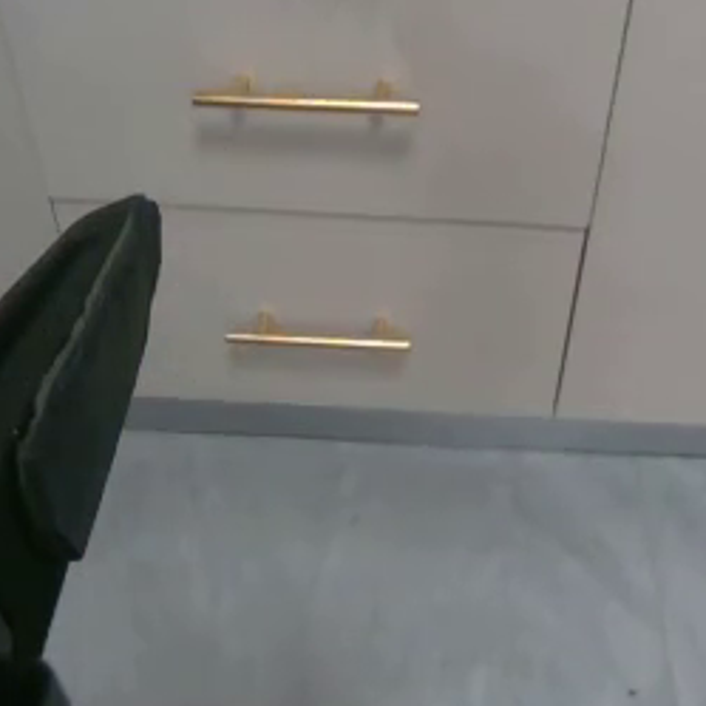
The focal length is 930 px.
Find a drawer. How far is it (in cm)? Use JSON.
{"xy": [163, 1], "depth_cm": 60.6}
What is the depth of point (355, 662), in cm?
77.2
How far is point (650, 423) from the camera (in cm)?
92.1
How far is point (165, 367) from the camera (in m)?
0.854
